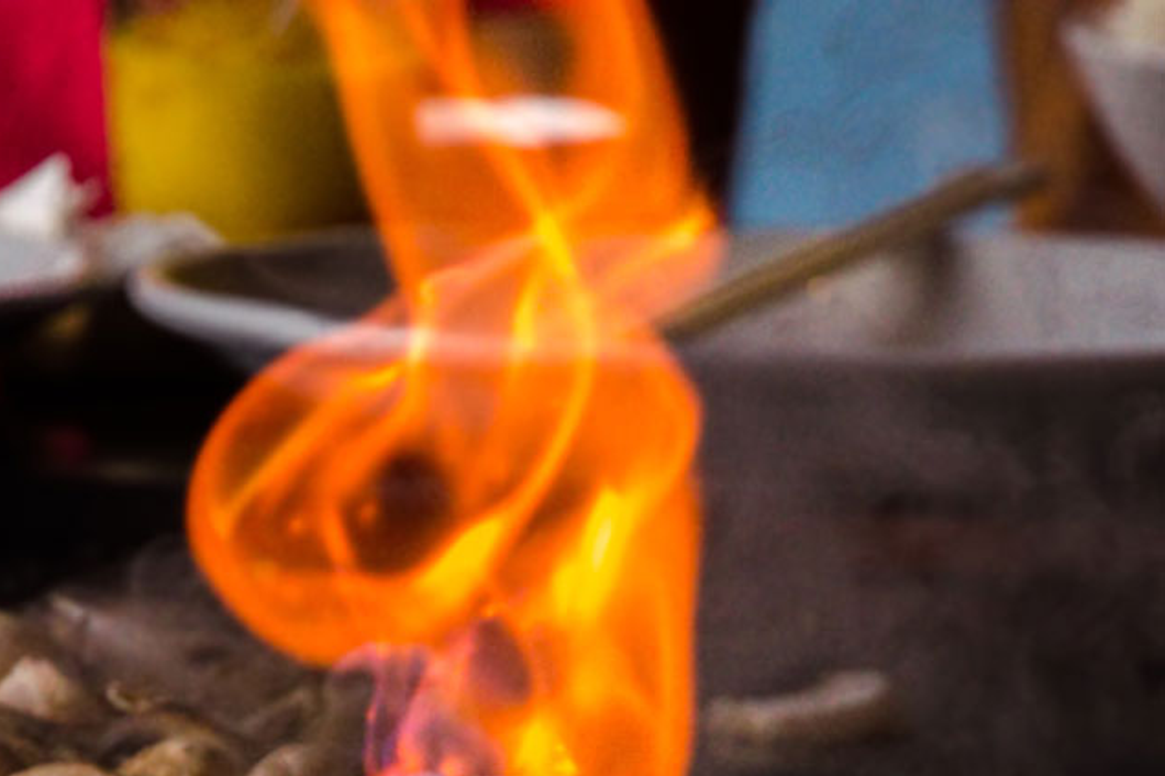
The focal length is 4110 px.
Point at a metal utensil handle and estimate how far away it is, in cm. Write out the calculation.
Position in the image: (855, 243)
Endpoints: (661, 327), (1039, 166)
Apparent size = sqrt((1039 - 661)^2 + (327 - 166)^2) = 411 px
Real size ≈ 10.8 cm
Distance from the camera = focal length * real size / apparent size = 4110 * 10.8 / 411 = 108.0 cm
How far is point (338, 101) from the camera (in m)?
1.20
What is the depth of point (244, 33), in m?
1.21
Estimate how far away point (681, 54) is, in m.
1.25
